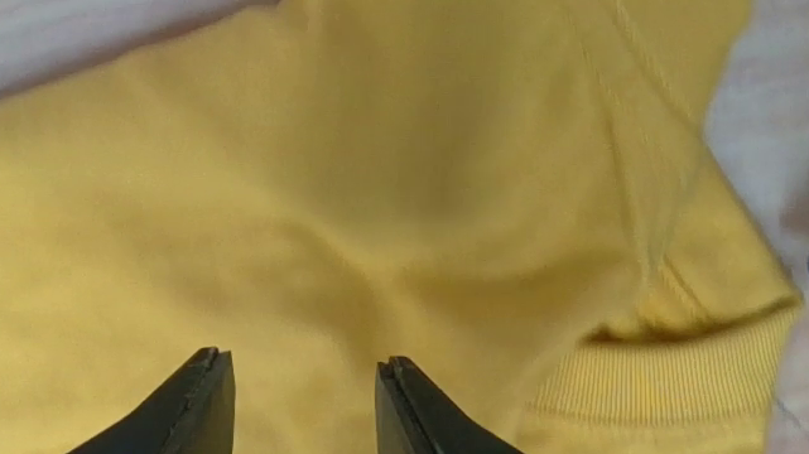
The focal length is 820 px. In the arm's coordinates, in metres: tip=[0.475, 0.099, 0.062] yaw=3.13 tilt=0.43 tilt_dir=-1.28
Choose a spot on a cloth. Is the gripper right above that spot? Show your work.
Cloth: pixel (390, 172)
Going straight down, the gripper lands at: (327, 269)
Error right in the image ≈ 0.014 m
Error up in the image ≈ 0.025 m
Image right, in the arm's axes = (cos(yaw), sin(yaw)) = (cos(3.13), sin(3.13)) = (-1.000, 0.012)
Image up, in the arm's axes = (-sin(yaw), cos(yaw)) = (-0.012, -1.000)
Move = error right × image right + error up × image up = 0.014 × (-1.000, 0.012) + 0.025 × (-0.012, -1.000) = (-0.014, -0.025) m
New position = tip + move = (0.475, 0.099) + (-0.014, -0.025) = (0.461, 0.074) m
Length of the move = √((-0.014)² + (-0.025)²) = 0.029 m
Lined up (within 0.02 m)? 0.029 ≥ 0.02, so no
